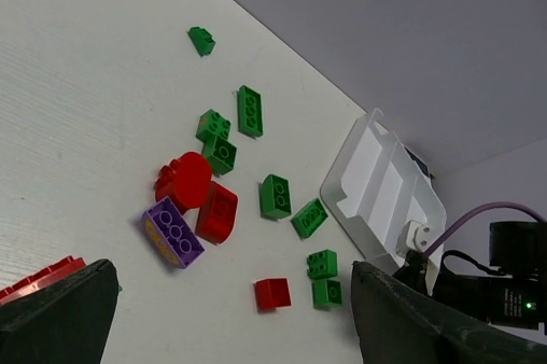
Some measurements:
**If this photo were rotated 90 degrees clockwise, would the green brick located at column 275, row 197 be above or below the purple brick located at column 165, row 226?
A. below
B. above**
A

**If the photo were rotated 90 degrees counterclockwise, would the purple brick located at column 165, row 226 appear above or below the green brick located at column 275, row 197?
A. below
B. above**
A

